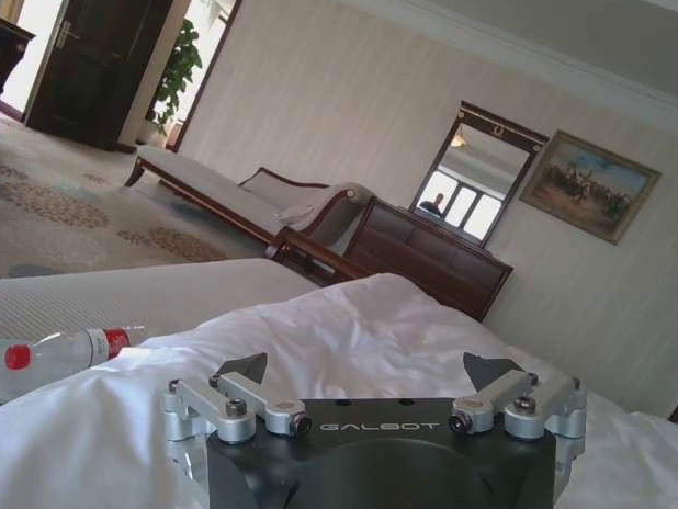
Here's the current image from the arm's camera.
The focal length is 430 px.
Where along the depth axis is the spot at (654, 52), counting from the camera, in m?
2.661 metres
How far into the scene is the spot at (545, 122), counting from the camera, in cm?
328.3 centimetres
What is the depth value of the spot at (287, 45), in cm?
382.3 centimetres
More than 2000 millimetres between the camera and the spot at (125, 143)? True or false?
true
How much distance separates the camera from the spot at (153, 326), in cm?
86.0 centimetres
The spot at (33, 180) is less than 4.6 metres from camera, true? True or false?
true
